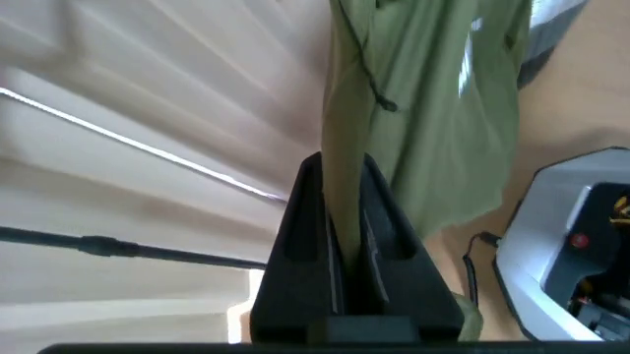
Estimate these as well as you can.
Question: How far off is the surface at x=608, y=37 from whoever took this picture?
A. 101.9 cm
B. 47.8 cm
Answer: A

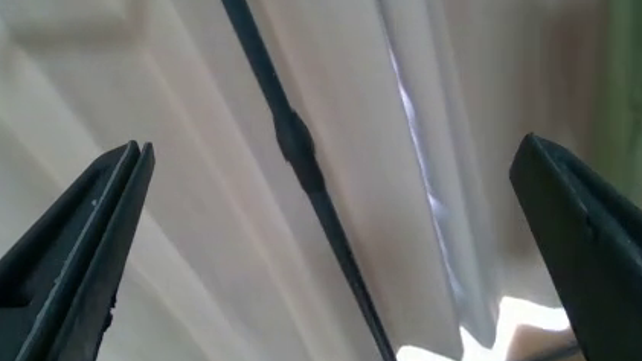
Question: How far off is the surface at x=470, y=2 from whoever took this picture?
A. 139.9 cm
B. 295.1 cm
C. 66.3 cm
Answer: C

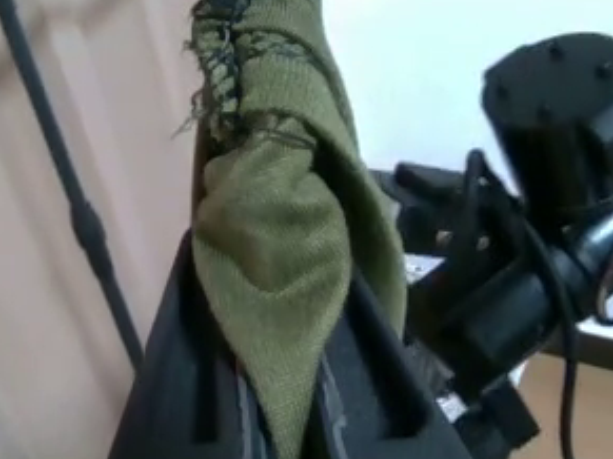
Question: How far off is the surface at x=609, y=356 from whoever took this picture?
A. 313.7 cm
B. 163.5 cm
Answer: B

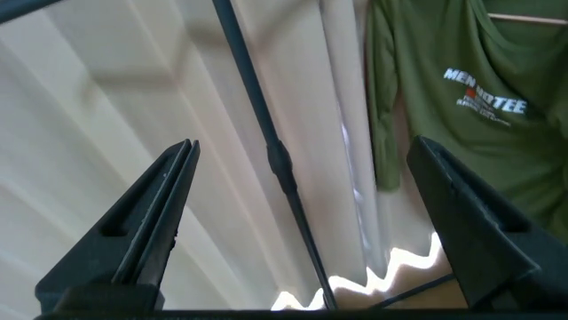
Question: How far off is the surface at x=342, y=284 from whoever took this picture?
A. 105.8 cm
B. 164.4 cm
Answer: A

